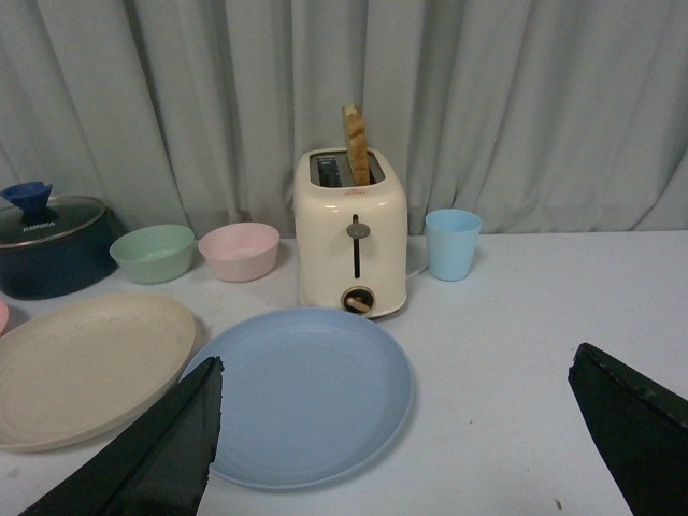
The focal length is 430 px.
Depth of the spot at pixel (111,330) from the viewer?
Options: 0.892 metres | 0.519 metres | 0.302 metres
0.519 metres

does the spot at pixel (317,30) sit further than 0.72 metres away from the lens
Options: Yes | No
No

Find the distance between the spot at pixel (210,154) and the spot at pixel (96,424).
Options: 0.265 metres | 0.118 metres | 0.177 metres | 0.397 metres
0.397 metres

Which one's nearer, the spot at pixel (96,424) or the spot at pixel (210,154)?
Options: the spot at pixel (210,154) | the spot at pixel (96,424)
the spot at pixel (96,424)

Depth estimate for the spot at pixel (277,134), please.
Options: 0.606 metres | 0.361 metres | 0.128 metres | 0.215 metres
0.606 metres

Based on this photo, what's the distance between the spot at pixel (277,134) and the spot at pixel (317,30)?
Options: 0.311 metres | 0.145 metres
0.145 metres

From where this photo was taken, how far away is the spot at pixel (266,278)?
Options: 0.619 metres | 1.176 metres
0.619 metres

Has the spot at pixel (317,395) got more than 0.2 metres of space between it and the camera?
Options: Yes | No
Yes

